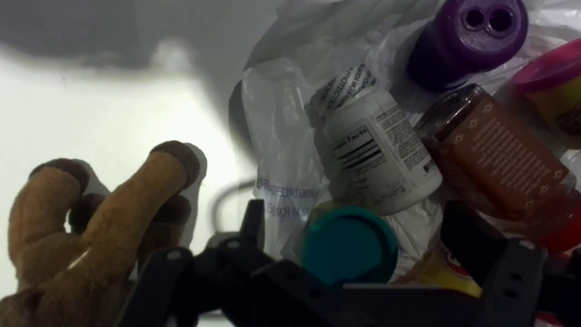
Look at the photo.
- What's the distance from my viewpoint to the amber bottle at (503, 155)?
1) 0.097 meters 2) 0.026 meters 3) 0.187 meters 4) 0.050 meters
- 3
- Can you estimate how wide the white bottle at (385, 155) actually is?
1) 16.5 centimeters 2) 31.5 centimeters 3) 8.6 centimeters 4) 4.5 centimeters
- 4
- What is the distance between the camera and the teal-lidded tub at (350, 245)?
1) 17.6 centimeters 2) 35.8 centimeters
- 1
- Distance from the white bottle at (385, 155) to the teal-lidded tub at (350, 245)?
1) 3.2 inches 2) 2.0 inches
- 2
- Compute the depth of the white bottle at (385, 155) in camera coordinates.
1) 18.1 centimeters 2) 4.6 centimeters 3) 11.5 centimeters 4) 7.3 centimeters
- 1
